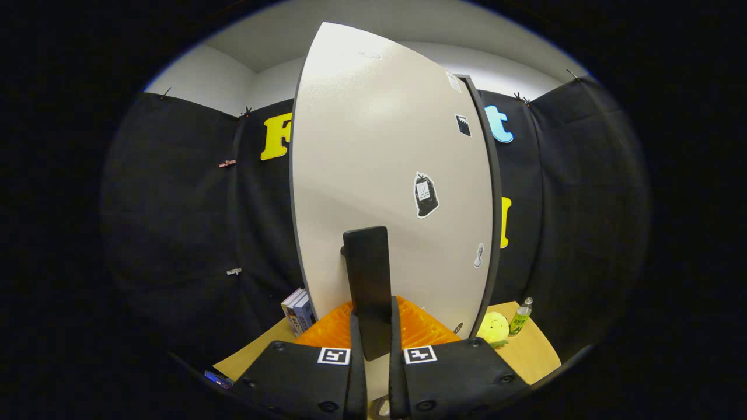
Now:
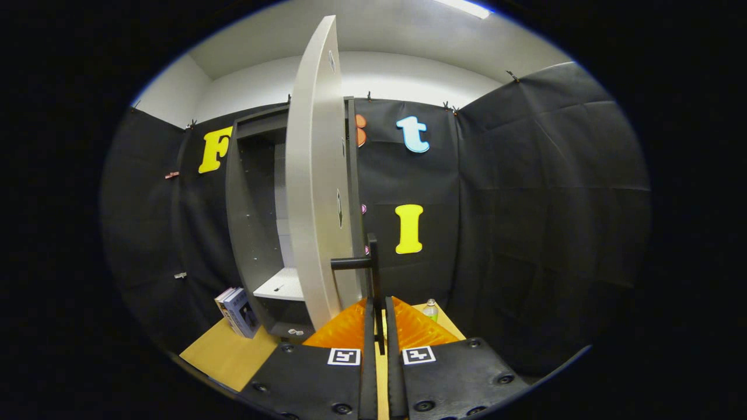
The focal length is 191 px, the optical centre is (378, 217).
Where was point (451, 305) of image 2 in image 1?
hidden
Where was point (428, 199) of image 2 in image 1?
[513, 191]
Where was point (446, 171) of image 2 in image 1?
[529, 163]
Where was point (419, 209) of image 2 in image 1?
[508, 202]
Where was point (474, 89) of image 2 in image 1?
[536, 83]
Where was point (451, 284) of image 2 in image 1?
[527, 282]
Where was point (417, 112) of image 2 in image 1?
[494, 101]
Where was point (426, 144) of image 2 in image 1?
[510, 135]
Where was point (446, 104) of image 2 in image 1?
[517, 95]
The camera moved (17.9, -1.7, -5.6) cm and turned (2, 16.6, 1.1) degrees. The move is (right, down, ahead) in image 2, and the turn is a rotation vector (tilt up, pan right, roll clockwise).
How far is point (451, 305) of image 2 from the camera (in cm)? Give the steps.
Match in image 1: hidden, so can't triangulate
Depth by eye ≈ 119.3 cm
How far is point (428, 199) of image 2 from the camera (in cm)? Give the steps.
Match in image 1: (513, 191)
Lens distortion: too large to triangulate
Depth by eye ≈ 106.3 cm
